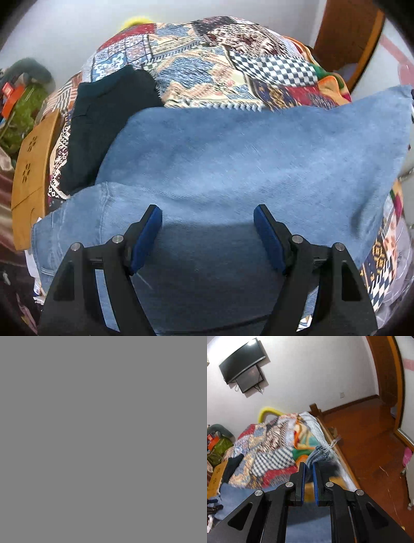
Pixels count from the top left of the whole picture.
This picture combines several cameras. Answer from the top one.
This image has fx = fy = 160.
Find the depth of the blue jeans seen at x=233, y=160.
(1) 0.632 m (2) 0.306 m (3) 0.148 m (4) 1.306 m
(3)

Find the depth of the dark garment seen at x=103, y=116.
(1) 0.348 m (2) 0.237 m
(2)

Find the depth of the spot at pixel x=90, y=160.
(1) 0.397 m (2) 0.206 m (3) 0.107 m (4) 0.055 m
(2)

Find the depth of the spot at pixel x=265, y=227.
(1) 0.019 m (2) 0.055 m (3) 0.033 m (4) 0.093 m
(4)

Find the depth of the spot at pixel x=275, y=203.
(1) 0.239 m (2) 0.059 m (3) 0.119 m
(3)

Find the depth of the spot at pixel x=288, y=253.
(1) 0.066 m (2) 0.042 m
(1)

